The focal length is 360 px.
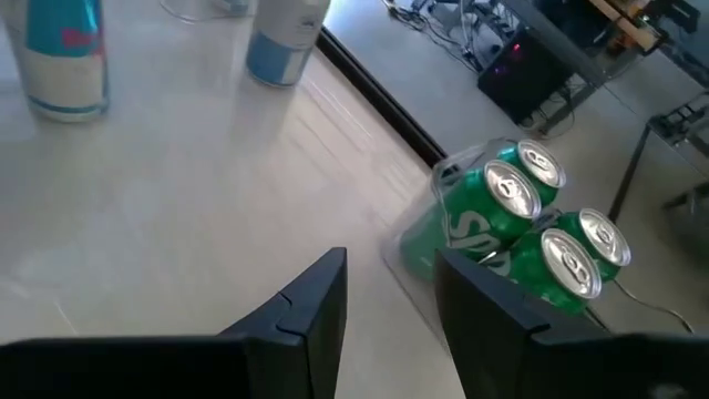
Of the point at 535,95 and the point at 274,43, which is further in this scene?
the point at 535,95

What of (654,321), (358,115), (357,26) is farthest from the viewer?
(357,26)

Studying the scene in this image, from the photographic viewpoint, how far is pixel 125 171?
28.3 cm

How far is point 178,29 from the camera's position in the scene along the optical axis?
1.314ft

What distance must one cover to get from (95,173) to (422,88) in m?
2.446

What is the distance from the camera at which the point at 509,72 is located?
2.721m

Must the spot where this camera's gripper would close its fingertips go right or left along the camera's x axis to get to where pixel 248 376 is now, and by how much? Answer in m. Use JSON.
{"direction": "left", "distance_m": 0.022}

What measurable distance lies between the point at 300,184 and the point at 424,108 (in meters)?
2.156

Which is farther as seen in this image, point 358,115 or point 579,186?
point 579,186

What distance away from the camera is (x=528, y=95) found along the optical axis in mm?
2723

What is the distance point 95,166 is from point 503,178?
31.7cm

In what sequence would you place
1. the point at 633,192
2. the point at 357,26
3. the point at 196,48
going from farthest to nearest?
the point at 633,192
the point at 357,26
the point at 196,48

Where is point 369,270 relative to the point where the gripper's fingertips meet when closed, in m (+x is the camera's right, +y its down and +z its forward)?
(-0.002, 0.047, 0.227)

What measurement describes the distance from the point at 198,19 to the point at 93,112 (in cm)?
19.6

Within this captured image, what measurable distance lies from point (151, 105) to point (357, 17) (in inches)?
106.97

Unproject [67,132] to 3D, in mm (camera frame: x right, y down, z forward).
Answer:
(-231, -53, 280)

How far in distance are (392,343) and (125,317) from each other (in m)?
0.199

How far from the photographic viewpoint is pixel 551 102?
292.2 centimetres

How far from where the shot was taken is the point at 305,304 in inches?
2.73

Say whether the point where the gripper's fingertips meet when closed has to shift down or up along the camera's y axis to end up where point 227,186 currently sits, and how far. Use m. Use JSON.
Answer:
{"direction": "up", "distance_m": 0.031}

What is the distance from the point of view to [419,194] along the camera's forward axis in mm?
428

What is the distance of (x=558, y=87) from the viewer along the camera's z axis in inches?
101.37

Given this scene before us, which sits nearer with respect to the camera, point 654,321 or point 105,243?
point 105,243

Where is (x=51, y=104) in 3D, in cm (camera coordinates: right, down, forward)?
(-23.3, -7.2, 26.8)

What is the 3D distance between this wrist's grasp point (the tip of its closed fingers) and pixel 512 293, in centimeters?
4.1

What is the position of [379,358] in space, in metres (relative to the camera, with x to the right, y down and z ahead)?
(0.015, 0.129, 0.292)

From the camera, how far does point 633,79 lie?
4.871m
